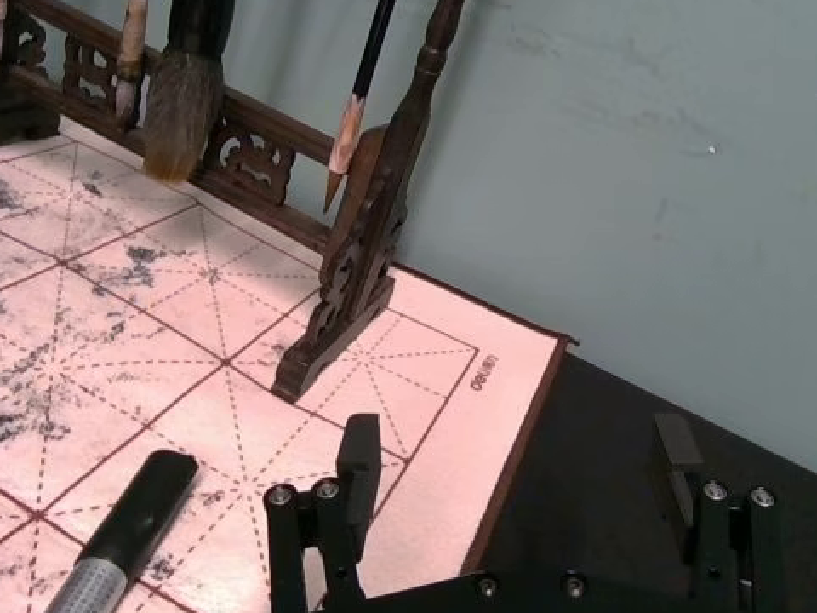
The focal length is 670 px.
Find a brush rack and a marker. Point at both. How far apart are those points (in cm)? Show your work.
Brush rack: at (256, 145), depth ≈ 33.5 cm
Marker: at (108, 564), depth ≈ 20.7 cm
Difference across the image ≈ 14.6 cm
Depth difference = 33.5 − 20.7 = 12.8 cm
Distance = √(difference across the image² + depth difference²) = √(14.6² + 12.8²) = 19.4 cm
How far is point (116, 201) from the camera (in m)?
0.39
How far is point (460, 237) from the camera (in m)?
0.43
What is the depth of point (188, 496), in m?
0.25
